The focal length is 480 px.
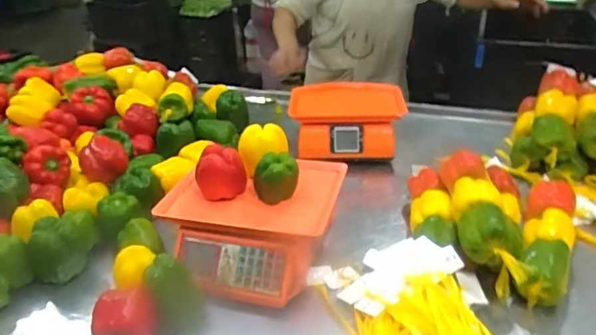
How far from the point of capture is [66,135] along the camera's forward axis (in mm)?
1119

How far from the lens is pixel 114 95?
127.2 cm

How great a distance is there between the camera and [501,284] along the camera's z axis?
74.5 cm

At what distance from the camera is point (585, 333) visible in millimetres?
695

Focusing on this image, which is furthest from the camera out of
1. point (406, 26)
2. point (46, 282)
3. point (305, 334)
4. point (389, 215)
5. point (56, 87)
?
point (406, 26)

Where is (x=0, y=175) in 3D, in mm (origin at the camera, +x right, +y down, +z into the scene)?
(-529, 15, 854)

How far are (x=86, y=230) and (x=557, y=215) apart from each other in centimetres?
80.4

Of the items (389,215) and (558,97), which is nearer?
(389,215)

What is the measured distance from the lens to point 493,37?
1.59 meters

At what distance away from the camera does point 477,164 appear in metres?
0.86

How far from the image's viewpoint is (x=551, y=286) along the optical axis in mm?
720

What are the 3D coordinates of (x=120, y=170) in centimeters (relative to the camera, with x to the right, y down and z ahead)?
(-35.7, 0.6, 96.4)

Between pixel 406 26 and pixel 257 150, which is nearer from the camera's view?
pixel 257 150

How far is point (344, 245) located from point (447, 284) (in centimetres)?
21.9

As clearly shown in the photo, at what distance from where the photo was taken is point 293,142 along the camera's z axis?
115.4 centimetres

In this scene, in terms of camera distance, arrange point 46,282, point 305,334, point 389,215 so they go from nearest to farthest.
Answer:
point 305,334
point 46,282
point 389,215

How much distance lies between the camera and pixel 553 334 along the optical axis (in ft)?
2.31

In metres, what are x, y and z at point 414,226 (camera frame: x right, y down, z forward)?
(0.211, 0.106, 0.867)

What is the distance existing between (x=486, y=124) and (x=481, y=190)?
1.844 ft

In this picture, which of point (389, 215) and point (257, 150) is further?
point (389, 215)

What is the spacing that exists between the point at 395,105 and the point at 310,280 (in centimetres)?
53.0

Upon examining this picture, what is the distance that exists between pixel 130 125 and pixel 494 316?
0.87m

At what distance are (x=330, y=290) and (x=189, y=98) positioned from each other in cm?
70.0
